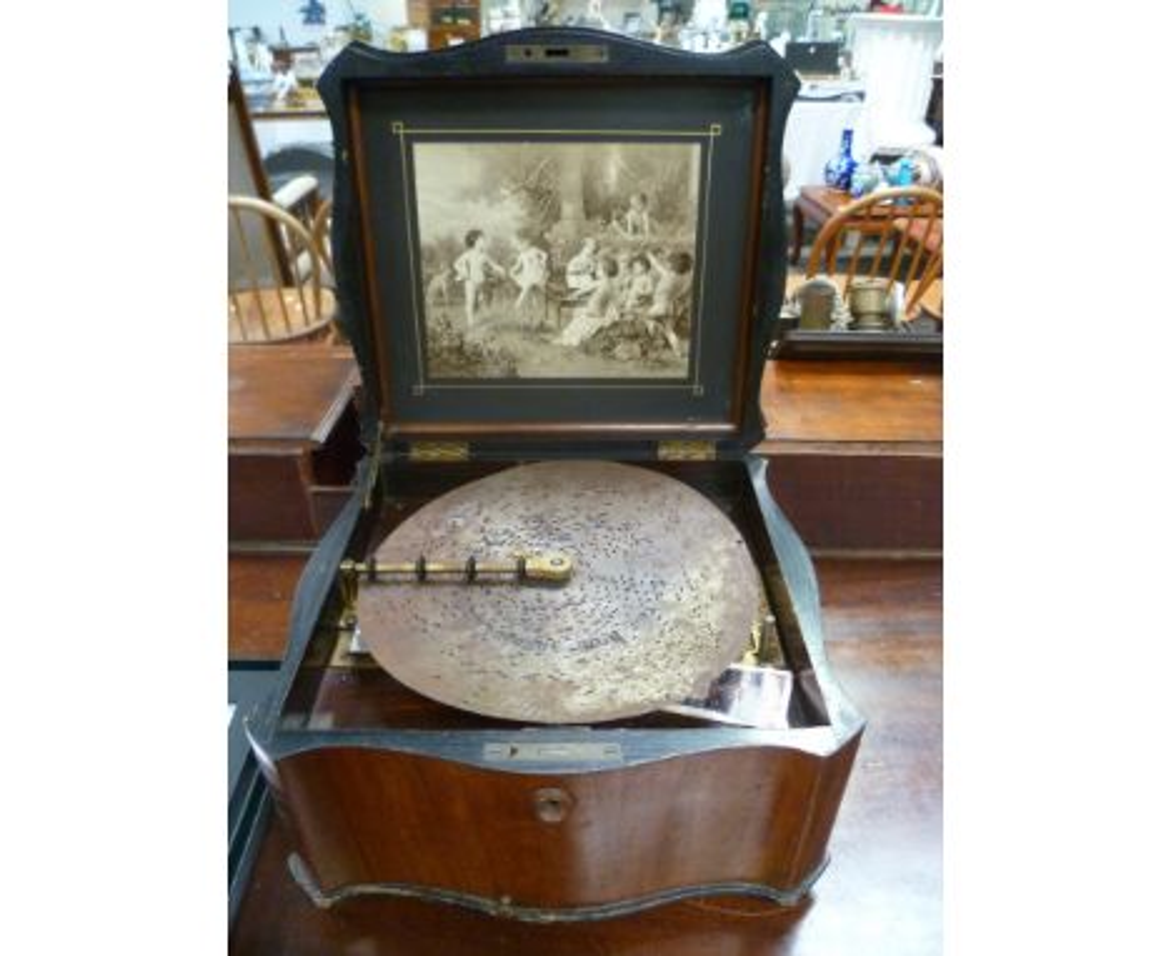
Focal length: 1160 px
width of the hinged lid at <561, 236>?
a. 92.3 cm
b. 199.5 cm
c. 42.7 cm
c
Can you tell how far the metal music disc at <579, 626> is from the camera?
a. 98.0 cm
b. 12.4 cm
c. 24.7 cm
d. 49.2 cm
a
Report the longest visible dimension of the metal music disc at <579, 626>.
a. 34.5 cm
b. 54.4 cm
a
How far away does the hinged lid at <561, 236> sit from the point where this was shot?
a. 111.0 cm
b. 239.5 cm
a
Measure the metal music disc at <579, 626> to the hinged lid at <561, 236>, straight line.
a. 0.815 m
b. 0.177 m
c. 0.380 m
c
